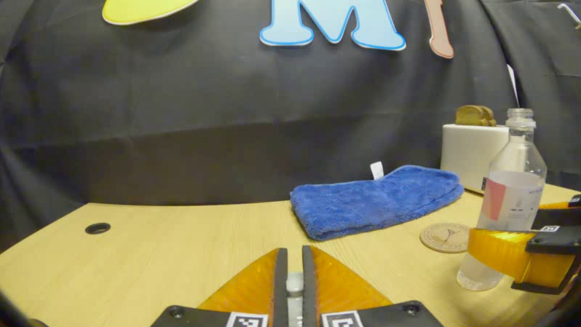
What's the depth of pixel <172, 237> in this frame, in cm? 33.6 cm
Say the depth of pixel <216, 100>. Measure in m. 0.448 m
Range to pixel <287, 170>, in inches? 20.0 in
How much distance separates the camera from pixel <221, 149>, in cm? 47.1 cm
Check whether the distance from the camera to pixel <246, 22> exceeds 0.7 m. no
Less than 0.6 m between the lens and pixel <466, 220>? yes
